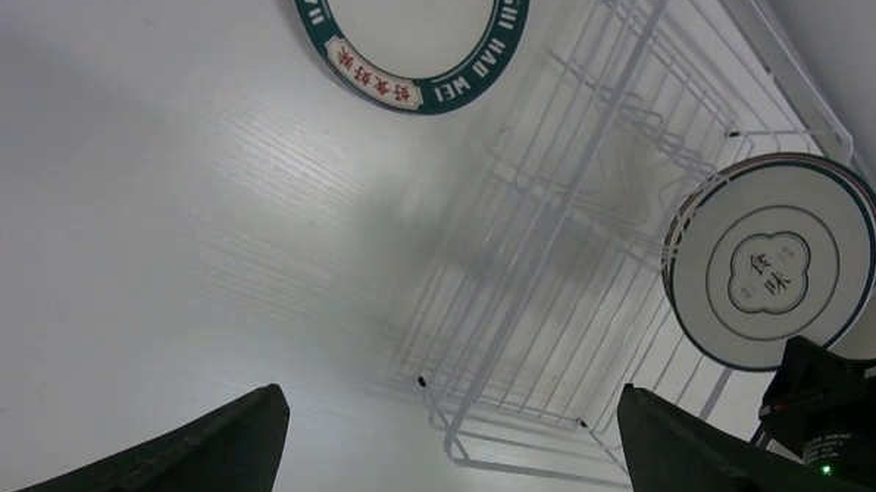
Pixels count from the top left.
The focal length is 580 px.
How far is the grey plate at column 779, row 265 from my fingertips?

Distance is 0.447 m.

How far is the rack at column 573, row 265 from my fingertips?

Distance is 0.445 m.

How far is the teal-rimmed plate at column 428, row 94 from my fingertips?

Distance is 0.331 m.

